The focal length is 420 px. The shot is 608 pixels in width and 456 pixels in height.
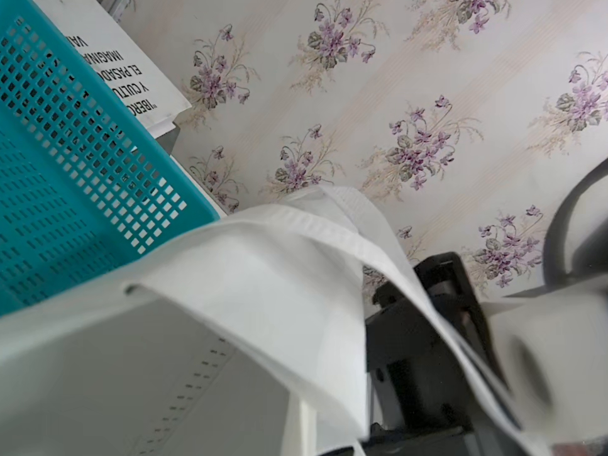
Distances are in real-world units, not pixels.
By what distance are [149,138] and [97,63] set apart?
14.7 centimetres

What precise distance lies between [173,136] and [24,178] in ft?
0.799

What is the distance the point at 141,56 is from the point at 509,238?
0.660 m

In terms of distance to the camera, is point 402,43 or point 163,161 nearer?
point 163,161

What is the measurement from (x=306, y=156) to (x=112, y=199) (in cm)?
38.7

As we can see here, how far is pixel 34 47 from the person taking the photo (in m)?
0.443

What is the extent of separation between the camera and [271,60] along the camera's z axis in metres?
0.733

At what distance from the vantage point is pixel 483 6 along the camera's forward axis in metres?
0.671

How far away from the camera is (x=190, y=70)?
2.479 ft

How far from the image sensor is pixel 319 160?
77.3cm

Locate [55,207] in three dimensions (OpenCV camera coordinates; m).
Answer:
(-0.262, -0.019, 0.430)

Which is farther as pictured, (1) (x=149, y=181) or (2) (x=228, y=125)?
(2) (x=228, y=125)

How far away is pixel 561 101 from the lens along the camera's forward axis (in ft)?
2.275

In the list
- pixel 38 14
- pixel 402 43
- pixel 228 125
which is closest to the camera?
pixel 38 14

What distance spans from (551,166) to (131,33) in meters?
0.738

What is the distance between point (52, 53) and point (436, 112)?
21.78 inches

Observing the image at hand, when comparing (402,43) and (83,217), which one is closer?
(83,217)

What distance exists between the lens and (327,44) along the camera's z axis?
71.4 cm

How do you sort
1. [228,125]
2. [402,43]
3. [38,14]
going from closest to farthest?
[38,14] → [402,43] → [228,125]

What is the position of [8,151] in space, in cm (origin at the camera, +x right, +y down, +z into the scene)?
(-31.0, -7.3, 42.9)

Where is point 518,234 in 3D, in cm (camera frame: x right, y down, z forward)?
(36.7, 1.4, 76.2)

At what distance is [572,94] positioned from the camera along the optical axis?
0.689 meters

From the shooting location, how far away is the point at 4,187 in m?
0.397
